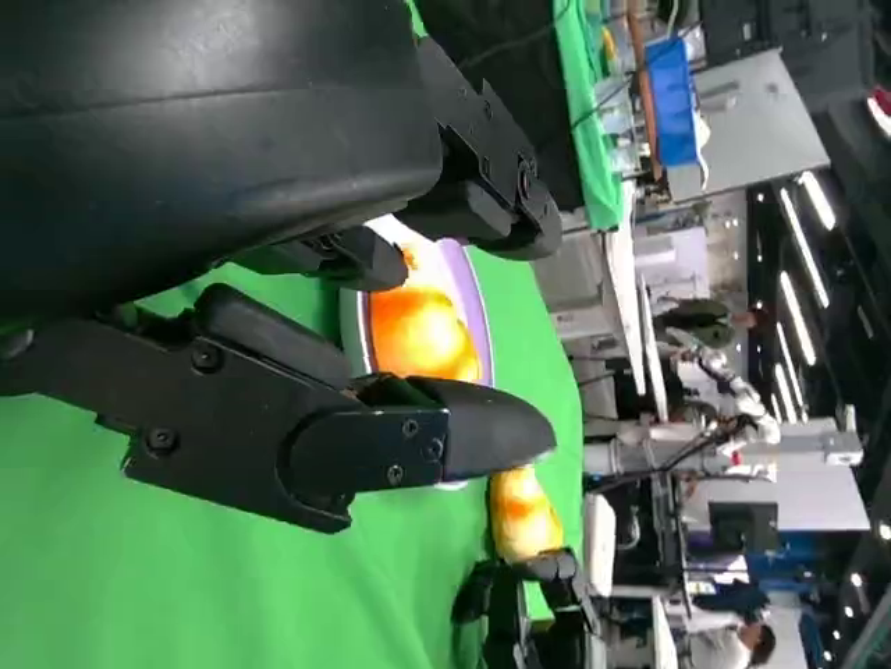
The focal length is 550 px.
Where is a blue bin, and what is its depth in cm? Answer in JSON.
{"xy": [666, 56], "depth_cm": 101.1}
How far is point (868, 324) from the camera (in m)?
4.688
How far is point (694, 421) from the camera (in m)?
2.785
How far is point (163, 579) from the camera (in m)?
0.179
